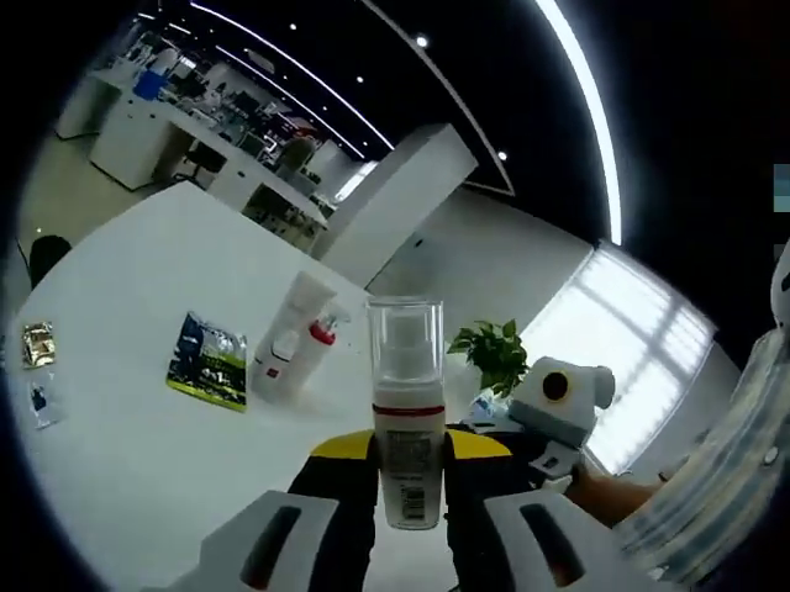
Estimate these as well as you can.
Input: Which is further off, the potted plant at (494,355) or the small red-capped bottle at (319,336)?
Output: Comparing how far the potted plant at (494,355) and the small red-capped bottle at (319,336) are from the camera, the farther is the potted plant.
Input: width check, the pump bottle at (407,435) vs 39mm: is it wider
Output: no
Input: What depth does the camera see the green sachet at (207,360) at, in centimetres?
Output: From where the picture was taken, the green sachet at (207,360) is about 28.2cm away.
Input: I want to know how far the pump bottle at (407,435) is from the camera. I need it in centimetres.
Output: In camera coordinates, the pump bottle at (407,435) has a depth of 9.3cm.
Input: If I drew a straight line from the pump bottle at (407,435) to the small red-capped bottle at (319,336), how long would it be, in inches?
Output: Going straight from the pump bottle at (407,435) to the small red-capped bottle at (319,336) covers 11.1in.
